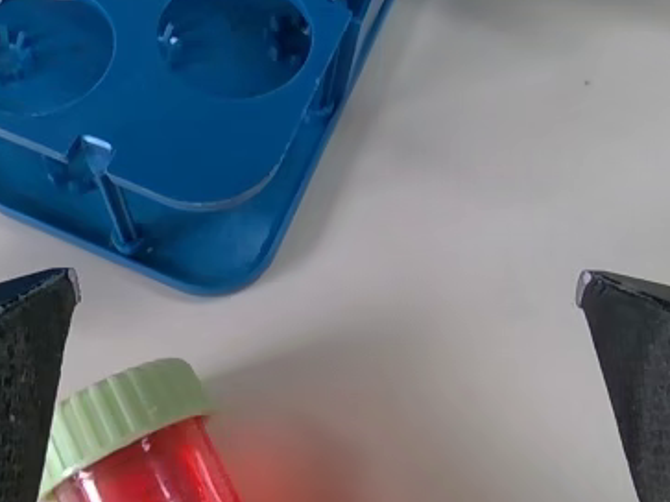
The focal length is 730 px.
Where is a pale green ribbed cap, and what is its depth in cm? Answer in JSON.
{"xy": [152, 395], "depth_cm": 13.7}
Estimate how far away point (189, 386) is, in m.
0.142
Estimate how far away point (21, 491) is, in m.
0.079
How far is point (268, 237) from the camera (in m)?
0.171
